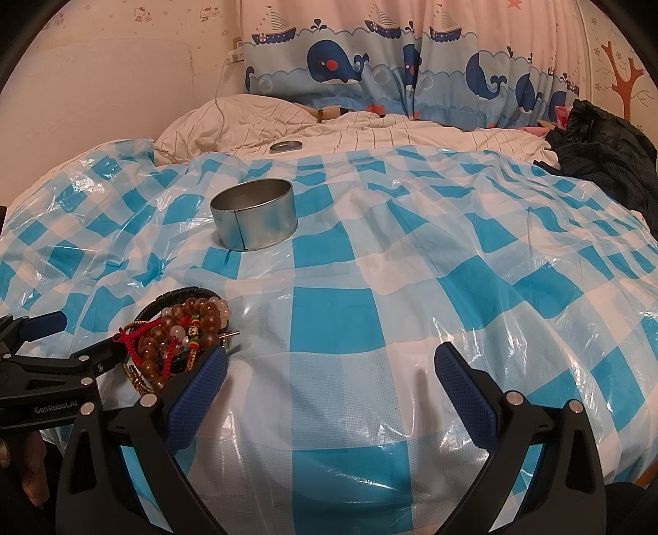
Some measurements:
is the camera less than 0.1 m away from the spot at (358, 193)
no
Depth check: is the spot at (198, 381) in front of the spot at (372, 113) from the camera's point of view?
yes
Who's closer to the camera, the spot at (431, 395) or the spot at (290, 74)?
spot at (431, 395)
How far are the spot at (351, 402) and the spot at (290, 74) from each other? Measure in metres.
1.242
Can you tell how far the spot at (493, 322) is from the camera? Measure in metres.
0.140
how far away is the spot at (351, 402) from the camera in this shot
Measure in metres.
0.120
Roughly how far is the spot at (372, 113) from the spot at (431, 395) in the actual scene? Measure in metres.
1.106
